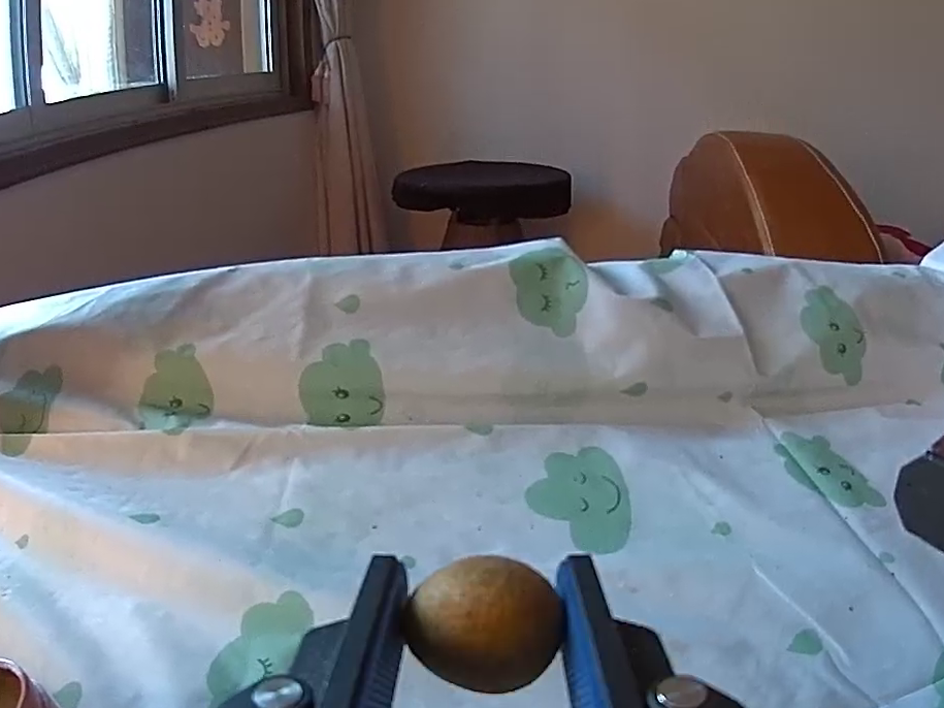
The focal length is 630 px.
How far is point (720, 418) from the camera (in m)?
0.313
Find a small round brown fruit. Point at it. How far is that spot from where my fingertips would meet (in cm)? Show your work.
Where the fingertips would meet: pixel (479, 579), depth ≈ 13.1 cm
Small round brown fruit: pixel (484, 623), depth ≈ 9.9 cm
Forward = object depth - fingertip depth = 9.9 - 13.1 = -3.2 cm
Right of the fingertips ≈ 0.1 cm
Down from the fingertips ≈ -0.1 cm
Straight-line distance = √(forward² + right² + down²) = √((-3.2)² + 0.1² + (-0.1)²) = 3.2 cm
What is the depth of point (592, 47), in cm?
201.7
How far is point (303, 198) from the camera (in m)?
2.064
